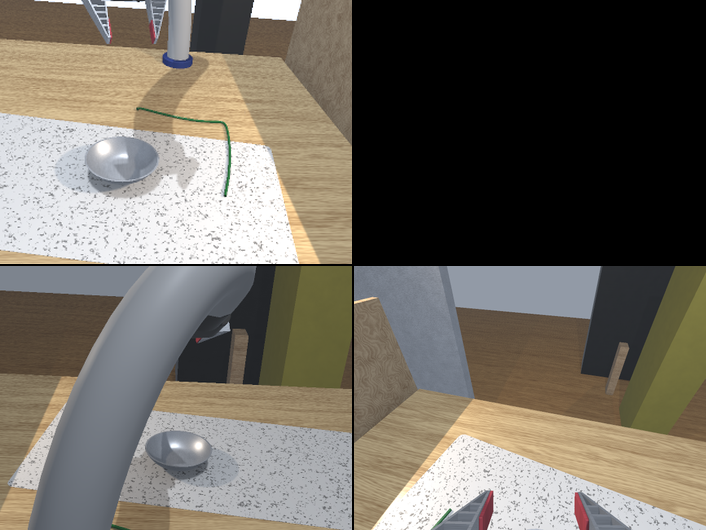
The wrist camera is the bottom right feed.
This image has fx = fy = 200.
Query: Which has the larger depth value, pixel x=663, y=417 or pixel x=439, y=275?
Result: pixel x=663, y=417
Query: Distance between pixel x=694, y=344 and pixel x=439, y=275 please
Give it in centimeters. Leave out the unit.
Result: 138.0
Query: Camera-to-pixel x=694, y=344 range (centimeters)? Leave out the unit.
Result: 107.5
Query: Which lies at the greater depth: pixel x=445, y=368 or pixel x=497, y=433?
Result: pixel x=445, y=368
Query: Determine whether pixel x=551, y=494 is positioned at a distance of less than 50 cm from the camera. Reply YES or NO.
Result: YES
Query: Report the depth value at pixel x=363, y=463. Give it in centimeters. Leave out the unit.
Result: 43.7
